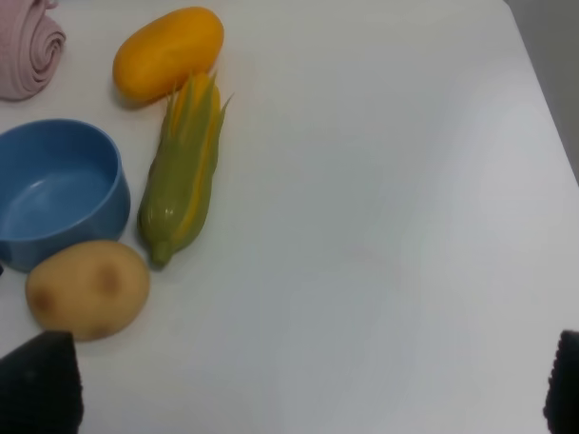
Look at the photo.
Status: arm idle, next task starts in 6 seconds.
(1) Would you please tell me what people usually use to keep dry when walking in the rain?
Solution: An umbrella or a raincoat
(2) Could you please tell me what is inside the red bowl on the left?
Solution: The bowl is blue and looks empty.
(3) Give me the fingertip distance to the toy corn cob seen at <183, 171>. (in metres) Roughly is fine.
Solution: 0.34 metres
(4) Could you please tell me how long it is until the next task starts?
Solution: 6 seconds
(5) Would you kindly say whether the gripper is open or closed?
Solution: The gripper is open, with its dark fingers wide apart.
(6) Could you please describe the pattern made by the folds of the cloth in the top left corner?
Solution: The cloth is rolled up, so its folds form a spiral at the end.
(7) Looking at the fingertips, which is closer: the blue bowl seen at <57, 190> or the potato seen at <88, 288>?
Solution: the potato
